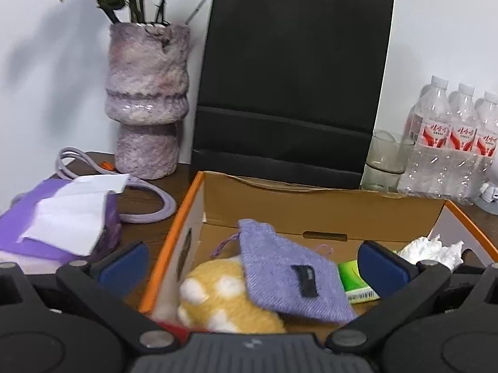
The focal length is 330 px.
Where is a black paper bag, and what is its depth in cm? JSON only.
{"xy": [293, 64], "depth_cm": 43.9}
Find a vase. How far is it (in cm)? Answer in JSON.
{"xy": [147, 78], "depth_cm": 43.6}
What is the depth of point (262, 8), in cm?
41.9
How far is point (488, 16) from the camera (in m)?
0.473
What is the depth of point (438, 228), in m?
0.397
